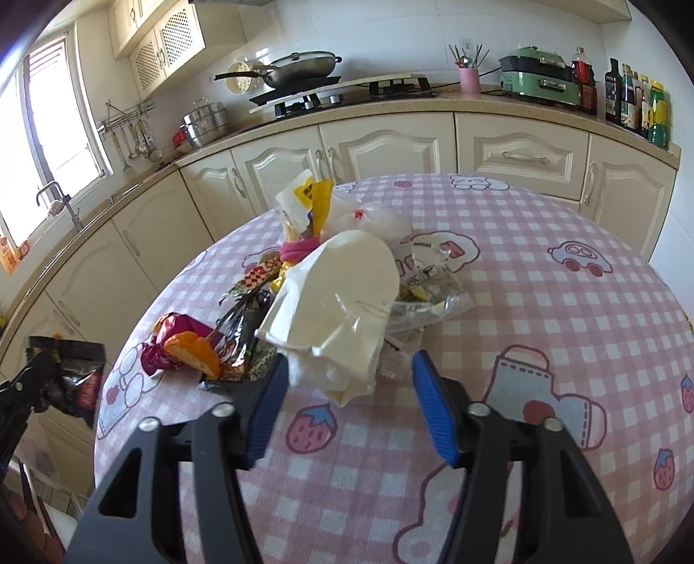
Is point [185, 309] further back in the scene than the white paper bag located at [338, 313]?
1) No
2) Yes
2
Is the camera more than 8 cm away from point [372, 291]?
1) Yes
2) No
1
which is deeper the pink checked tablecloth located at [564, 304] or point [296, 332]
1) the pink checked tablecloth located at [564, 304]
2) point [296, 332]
1
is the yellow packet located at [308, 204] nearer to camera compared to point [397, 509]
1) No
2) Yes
1
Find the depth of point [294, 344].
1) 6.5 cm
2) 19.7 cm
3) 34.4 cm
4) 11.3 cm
4
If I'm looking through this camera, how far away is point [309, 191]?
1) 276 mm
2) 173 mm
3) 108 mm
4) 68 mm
2
